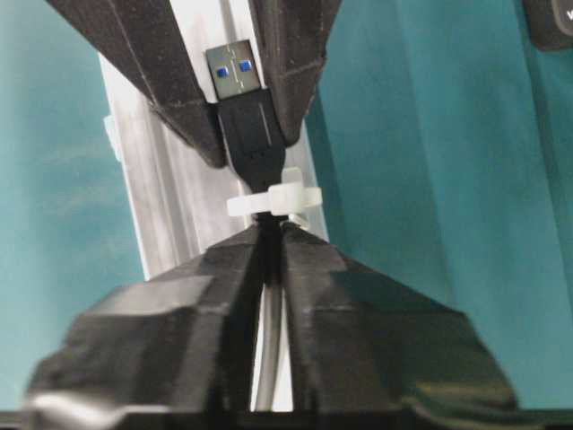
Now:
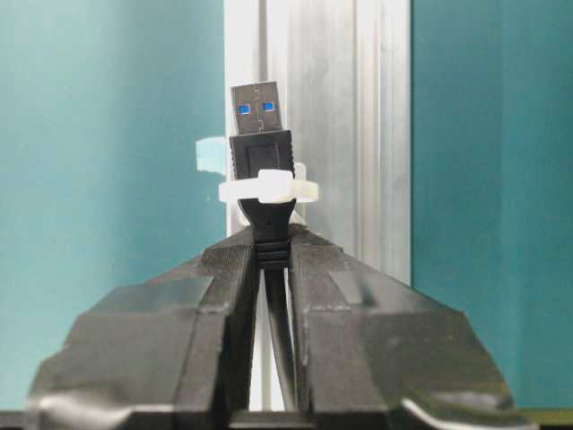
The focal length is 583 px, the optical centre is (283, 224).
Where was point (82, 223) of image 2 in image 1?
out of view
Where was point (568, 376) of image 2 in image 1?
[477, 45]
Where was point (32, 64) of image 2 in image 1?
out of view
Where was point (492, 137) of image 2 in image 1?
out of view
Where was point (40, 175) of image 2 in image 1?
out of view
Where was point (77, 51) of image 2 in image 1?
out of view
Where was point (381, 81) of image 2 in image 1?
out of view
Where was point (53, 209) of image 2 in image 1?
out of view
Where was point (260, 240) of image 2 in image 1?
moved
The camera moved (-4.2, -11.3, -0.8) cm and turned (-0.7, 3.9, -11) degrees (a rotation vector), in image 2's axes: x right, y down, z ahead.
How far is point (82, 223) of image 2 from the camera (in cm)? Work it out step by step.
In image 1: out of view, so can't triangulate
Depth ≈ 20.5 cm
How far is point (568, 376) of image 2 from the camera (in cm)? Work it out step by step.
In image 1: (477, 45)
Lens distortion: small
With the camera's turn undone = (477, 45) rotated by (0.7, -3.9, 11) degrees = (465, 77)
Disparity in y = 77 − 376 = -299 px
Pixels from centre = 77 − 224 = -147 px
Depth = (focal length × move down − pixels from centre × move ahead) ÷ disparity = (583 × (-11.3) − (-147) × (-0.8)) ÷ (-299) = (-6587.9 − 117.6) ÷ (-299) = -6705.5 ÷ (-299) = 22.4 cm
